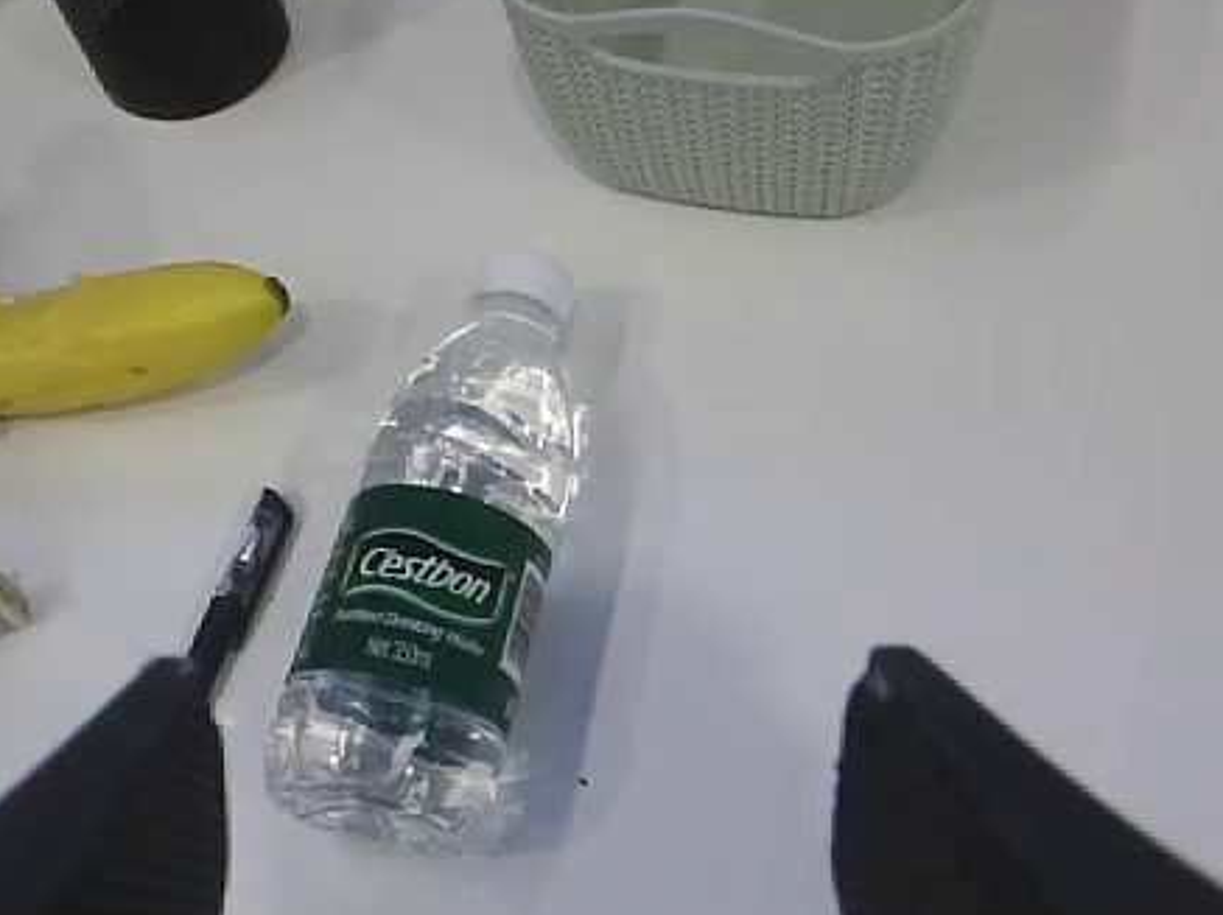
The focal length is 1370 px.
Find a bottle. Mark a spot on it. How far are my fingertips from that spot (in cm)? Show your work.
Where the fingertips would meet: pixel (520, 691), depth ~ 12.1 cm
Bottle: pixel (390, 742), depth ~ 33.5 cm
Ahead = object depth - fingertip depth = 33.5 - 12.1 = 21.4 cm
Right of the fingertips ~ -3.4 cm
Down from the fingertips ~ 5.7 cm
Distance = sqrt(ahead**2 + right**2 + down**2) = sqrt(21.4**2 + (-3.4)**2 + 5.7**2) = 22.4 cm
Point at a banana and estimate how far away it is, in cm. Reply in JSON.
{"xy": [110, 337], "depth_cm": 44.4}
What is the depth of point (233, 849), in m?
0.380
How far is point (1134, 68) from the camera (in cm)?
47.8
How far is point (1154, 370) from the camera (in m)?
0.413
